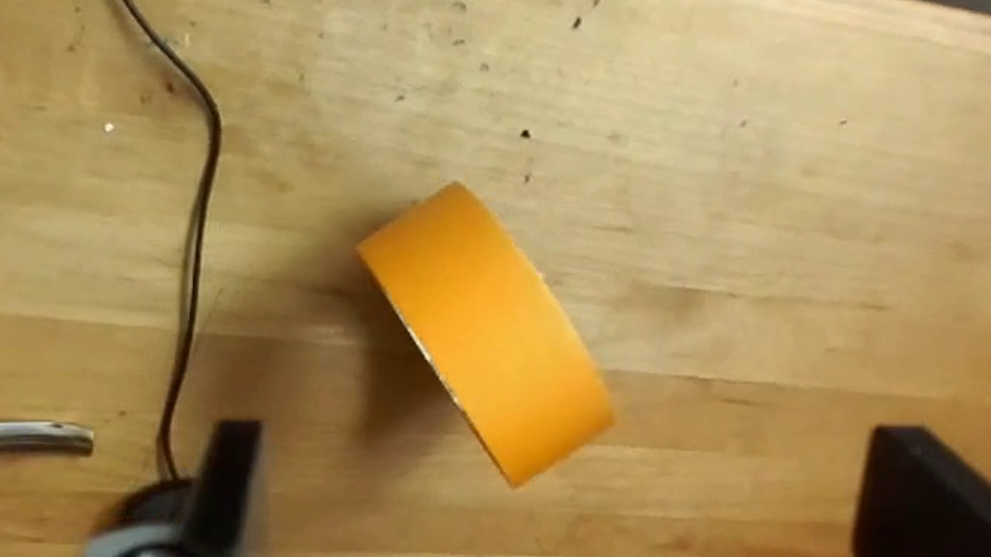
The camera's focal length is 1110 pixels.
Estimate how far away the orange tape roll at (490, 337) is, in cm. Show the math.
True size ≈ 11.5 cm
Edge pixels: (411, 208), (571, 452)
Size in the image = √((571 − 411)² + (452 − 208)²) = 292 px
Distance = focal length × true size / size in the image = 1110 × 11.5 / 292 = 43.7 cm
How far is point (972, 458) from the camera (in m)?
0.635
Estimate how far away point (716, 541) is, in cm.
61.3
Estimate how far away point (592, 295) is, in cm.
52.5
